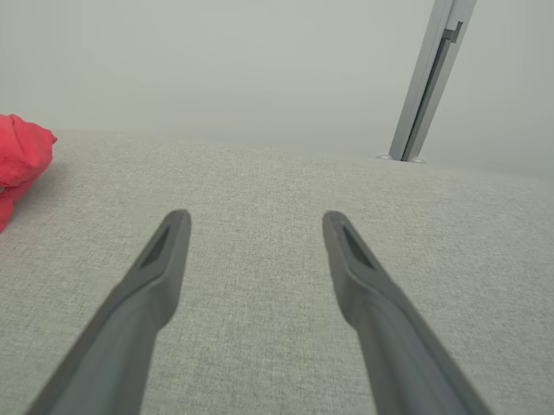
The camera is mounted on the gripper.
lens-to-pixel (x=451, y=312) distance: 9.0 inches
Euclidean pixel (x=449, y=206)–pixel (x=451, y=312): 5.5 inches
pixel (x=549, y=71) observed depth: 24.4 inches
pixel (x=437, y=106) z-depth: 26.7 inches
